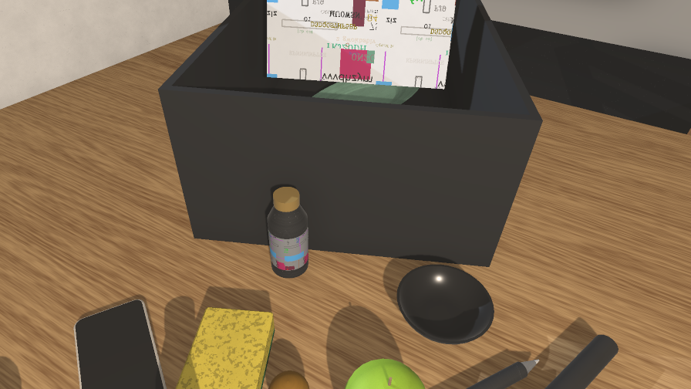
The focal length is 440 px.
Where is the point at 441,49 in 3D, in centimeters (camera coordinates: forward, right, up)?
(70.4, 15.3, 23.2)

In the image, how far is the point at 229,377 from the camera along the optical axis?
418 mm

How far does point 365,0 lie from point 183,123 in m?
0.369

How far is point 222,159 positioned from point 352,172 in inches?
6.02

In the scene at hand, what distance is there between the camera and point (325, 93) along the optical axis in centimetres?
89.6

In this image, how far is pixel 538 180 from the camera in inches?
29.23

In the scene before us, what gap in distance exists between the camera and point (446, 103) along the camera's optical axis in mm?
939

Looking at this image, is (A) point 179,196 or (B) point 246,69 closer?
(A) point 179,196

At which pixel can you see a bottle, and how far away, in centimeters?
(288, 234), 50.8 centimeters

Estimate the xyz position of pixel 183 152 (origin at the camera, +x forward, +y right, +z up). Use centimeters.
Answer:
(51.4, -18.9, 4.9)

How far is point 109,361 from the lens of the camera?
0.451 metres

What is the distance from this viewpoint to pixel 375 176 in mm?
509

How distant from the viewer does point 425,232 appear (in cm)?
55.7

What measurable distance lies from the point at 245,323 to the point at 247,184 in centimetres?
16.5

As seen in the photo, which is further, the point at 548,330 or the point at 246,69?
the point at 246,69

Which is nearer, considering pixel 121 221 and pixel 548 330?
pixel 548 330

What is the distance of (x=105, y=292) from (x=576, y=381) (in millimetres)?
528

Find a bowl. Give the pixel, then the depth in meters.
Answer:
[445, 304], 0.530 meters

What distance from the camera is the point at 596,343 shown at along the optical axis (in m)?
0.473
